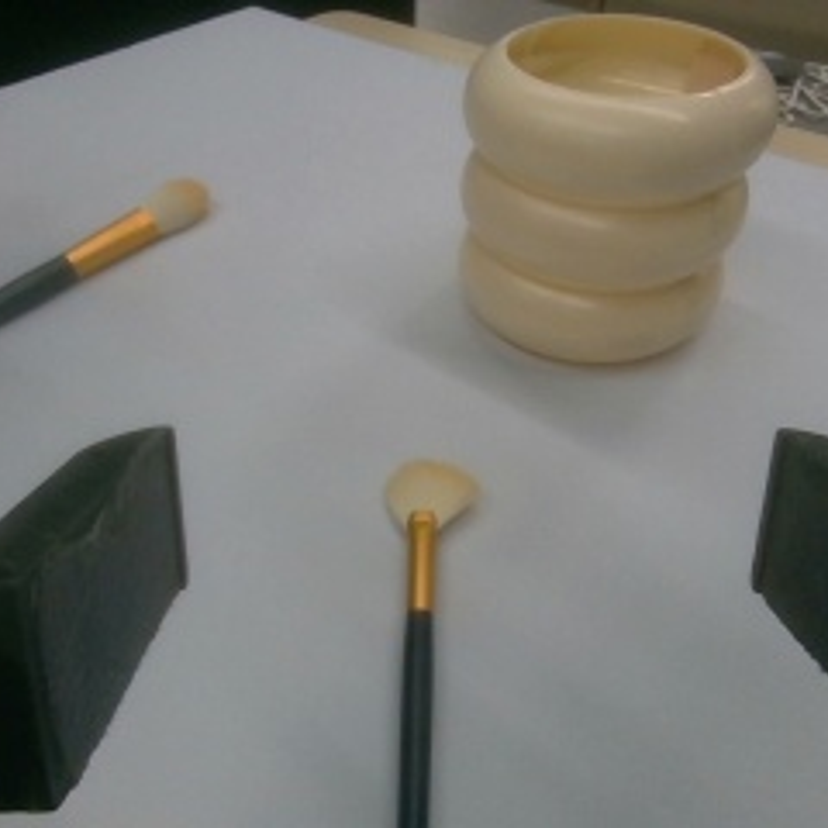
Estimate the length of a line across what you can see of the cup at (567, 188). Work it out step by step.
True span ≈ 9.6 cm
Edge pixels: (465, 186), (748, 192)
Apparent span = √((748 − 465)² + (192 − 186)²) = 283 px
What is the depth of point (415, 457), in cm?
25.5
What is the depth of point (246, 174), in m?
0.405
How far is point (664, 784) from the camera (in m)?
0.177
